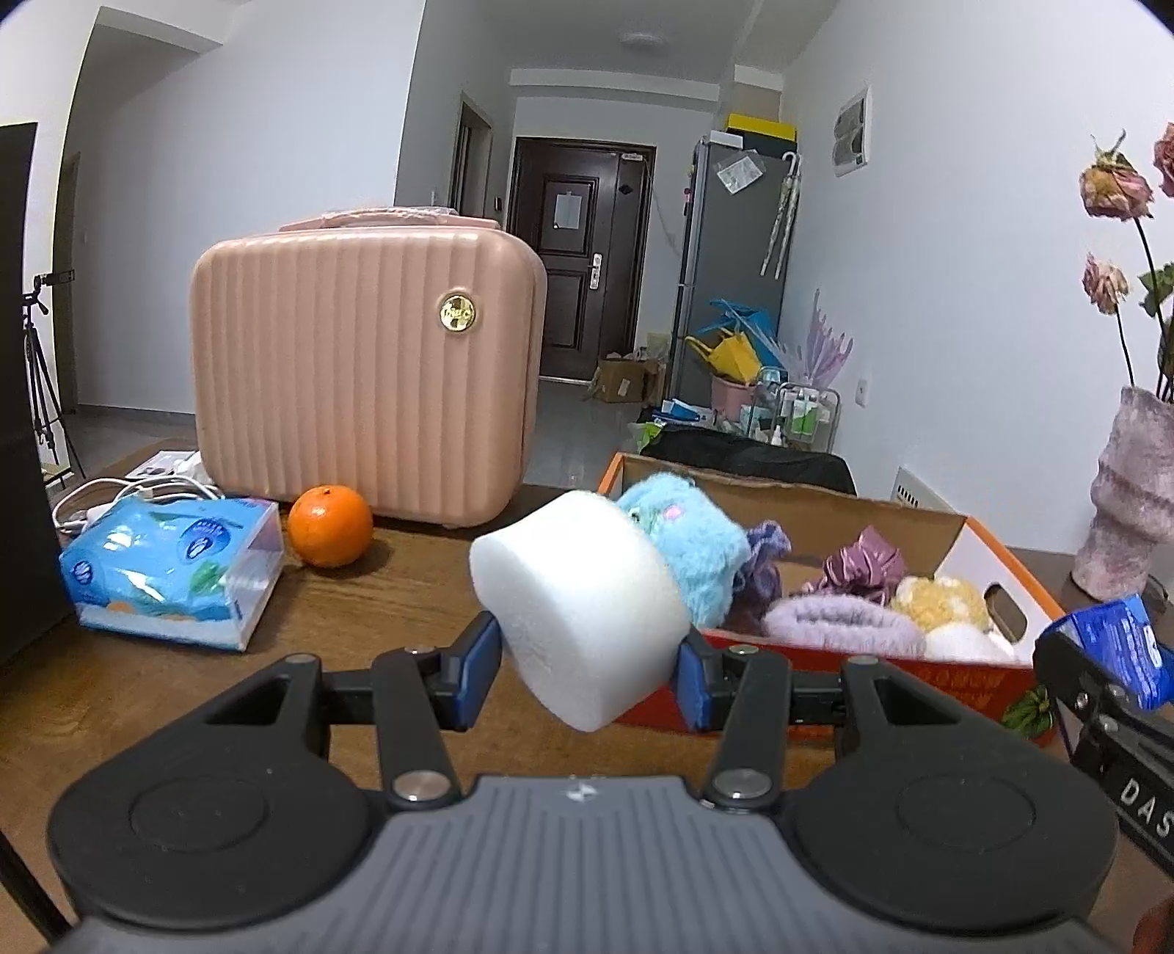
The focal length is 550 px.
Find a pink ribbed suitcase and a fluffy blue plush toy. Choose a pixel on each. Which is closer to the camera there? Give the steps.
Pink ribbed suitcase: pixel (365, 349), depth ~ 37.1 cm
Fluffy blue plush toy: pixel (698, 541), depth ~ 24.8 cm
Compare the depths: 24.8 < 37.1
Closer: fluffy blue plush toy
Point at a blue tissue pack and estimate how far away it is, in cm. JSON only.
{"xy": [185, 571], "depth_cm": 24.9}
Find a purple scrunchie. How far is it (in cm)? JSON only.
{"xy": [870, 568], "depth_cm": 32.3}
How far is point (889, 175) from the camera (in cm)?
142.0
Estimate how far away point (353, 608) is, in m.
0.326
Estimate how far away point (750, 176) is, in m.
2.460
